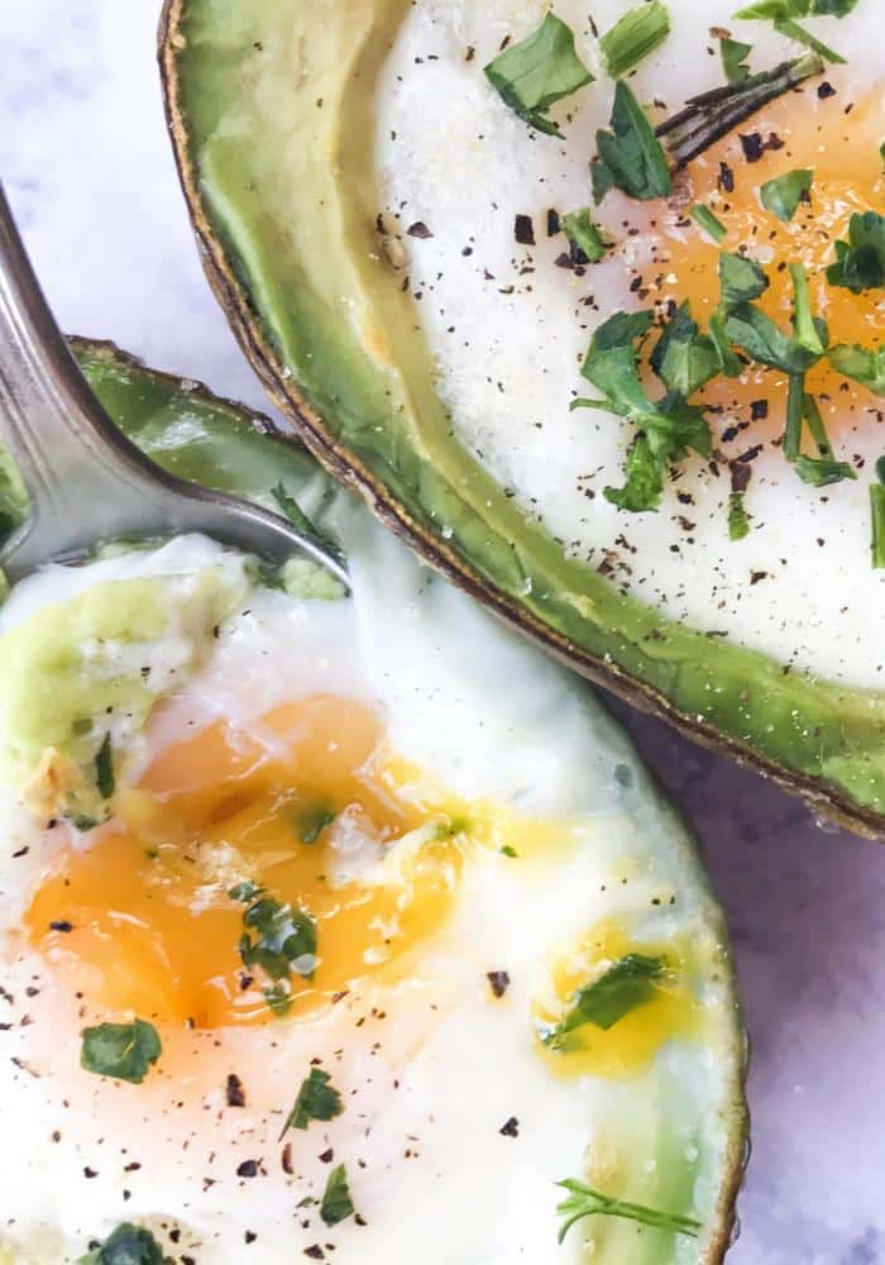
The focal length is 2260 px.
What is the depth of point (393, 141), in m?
0.178
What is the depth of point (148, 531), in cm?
20.0
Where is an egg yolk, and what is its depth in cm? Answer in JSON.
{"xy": [273, 870], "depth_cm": 20.0}
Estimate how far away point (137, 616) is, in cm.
19.0
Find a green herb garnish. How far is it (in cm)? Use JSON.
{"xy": [640, 410], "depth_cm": 17.5}
